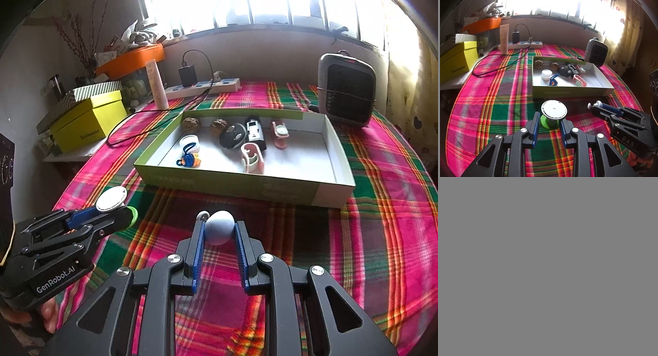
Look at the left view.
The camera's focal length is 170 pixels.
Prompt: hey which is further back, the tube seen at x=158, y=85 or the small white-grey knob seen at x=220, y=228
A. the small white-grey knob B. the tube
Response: B

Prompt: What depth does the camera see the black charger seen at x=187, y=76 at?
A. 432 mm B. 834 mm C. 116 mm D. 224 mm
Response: A

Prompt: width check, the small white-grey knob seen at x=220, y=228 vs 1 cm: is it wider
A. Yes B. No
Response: A

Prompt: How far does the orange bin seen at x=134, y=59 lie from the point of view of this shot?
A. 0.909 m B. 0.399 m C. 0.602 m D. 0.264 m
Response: B

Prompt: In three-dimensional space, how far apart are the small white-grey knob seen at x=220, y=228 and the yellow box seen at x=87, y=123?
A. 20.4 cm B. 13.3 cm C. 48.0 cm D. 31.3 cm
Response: C

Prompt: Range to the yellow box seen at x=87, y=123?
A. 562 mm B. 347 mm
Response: B

